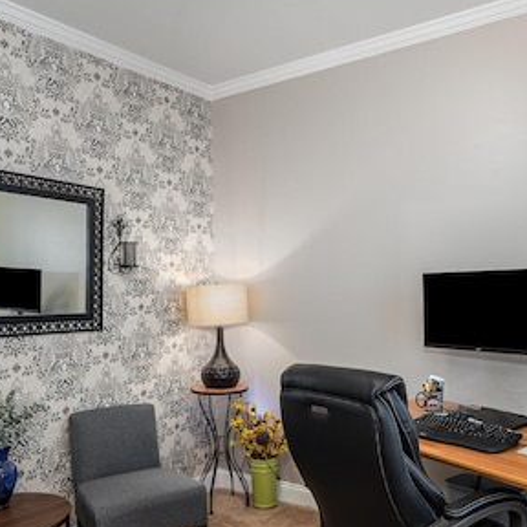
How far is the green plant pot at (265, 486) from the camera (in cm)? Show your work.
Edges: (264, 459), (265, 509)
Real span ≈ 31.6 cm
Span in the image = √((265 - 264)² + (509 - 459)²) = 50 px
Focal length ≈ 570 px
Distance = focal length × real span / span in the image = 570 × 31.6 / 50 = 360.2 cm
